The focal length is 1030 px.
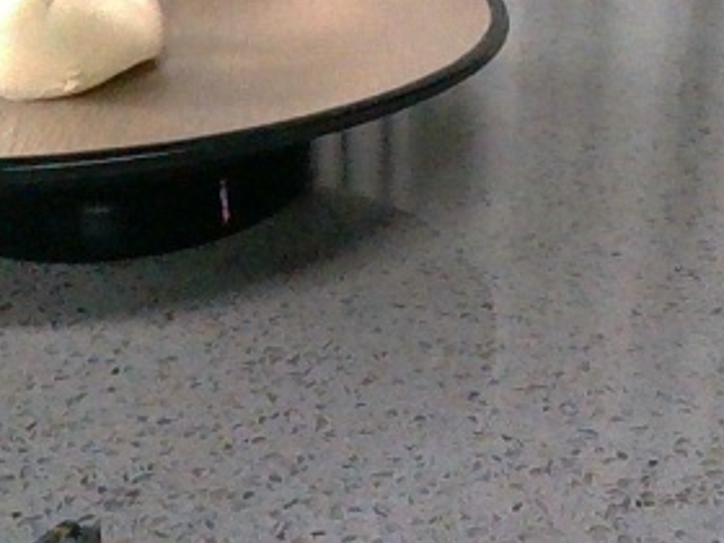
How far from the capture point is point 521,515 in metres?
0.169

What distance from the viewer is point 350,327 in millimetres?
227

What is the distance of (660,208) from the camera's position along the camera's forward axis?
0.923 ft

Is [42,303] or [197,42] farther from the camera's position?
[197,42]

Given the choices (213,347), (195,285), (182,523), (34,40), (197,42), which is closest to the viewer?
(182,523)

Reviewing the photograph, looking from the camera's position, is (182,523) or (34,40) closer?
(182,523)

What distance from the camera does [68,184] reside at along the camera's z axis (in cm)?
20.0

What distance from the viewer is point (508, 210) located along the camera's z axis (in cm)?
28.1

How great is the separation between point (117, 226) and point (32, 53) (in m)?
0.069

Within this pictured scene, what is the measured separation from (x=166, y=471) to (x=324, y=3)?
20.1 cm

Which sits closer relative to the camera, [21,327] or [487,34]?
[21,327]

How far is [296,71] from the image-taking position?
314 millimetres

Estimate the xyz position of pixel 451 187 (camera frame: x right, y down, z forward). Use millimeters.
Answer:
(26, -24, 296)

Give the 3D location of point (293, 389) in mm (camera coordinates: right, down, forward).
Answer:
(-13, 24, 205)

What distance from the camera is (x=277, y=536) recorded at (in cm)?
16.6

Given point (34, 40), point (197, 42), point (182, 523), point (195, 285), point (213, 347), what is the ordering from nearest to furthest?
point (182, 523)
point (213, 347)
point (195, 285)
point (34, 40)
point (197, 42)

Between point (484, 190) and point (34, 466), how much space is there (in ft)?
0.509

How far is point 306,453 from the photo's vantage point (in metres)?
0.186

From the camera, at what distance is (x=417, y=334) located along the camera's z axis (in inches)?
8.76

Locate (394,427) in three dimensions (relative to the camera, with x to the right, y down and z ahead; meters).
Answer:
(0.006, 0.029, 0.192)

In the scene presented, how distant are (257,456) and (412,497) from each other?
0.099 ft

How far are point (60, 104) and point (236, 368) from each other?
0.120 m
